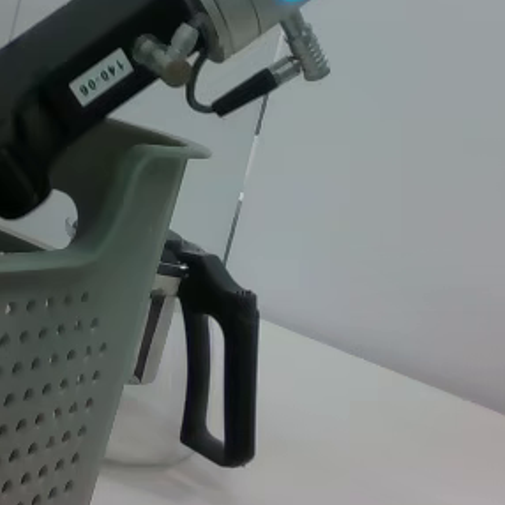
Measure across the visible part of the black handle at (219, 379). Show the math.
Physical size ~ 11.0 cm
Edges: (212, 254), (225, 467)
Size in the image = sqrt((225 - 212)**2 + (467 - 254)**2) = 213 px
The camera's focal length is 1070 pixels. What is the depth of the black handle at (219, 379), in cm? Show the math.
Depth = focal length * physical size / size in the image = 1070 * 11.0 / 213 = 55.3 cm
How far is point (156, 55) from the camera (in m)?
0.394
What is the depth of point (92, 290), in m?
0.363
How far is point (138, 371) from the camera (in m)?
0.616
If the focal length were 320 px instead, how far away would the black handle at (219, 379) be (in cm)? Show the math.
Depth = focal length * physical size / size in the image = 320 * 11.0 / 213 = 16.5 cm
